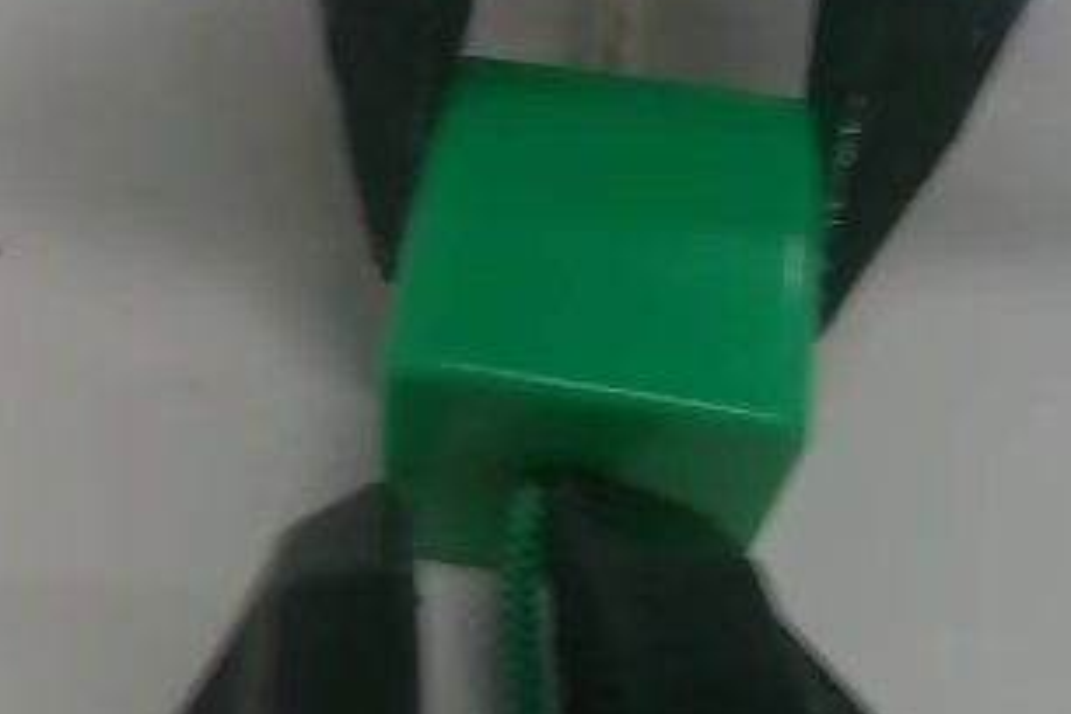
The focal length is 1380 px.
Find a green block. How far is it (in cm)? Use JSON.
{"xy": [610, 267], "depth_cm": 9.4}
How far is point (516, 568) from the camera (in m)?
0.101
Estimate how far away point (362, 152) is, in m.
0.106
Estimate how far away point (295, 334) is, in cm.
11.6
